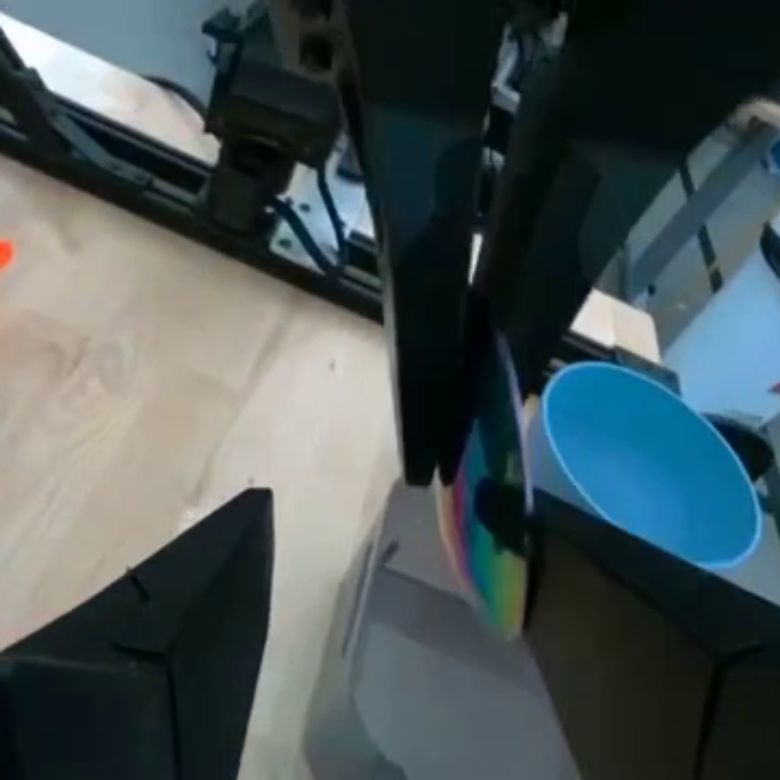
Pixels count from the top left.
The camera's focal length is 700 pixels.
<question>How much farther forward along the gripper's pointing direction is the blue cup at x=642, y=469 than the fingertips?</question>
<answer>About 0.323 metres.</answer>
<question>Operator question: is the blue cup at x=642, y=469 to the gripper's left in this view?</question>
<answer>No.</answer>
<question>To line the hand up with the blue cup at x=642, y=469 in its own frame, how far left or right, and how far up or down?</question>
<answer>0.204 metres to the right / 0.156 metres down.</answer>
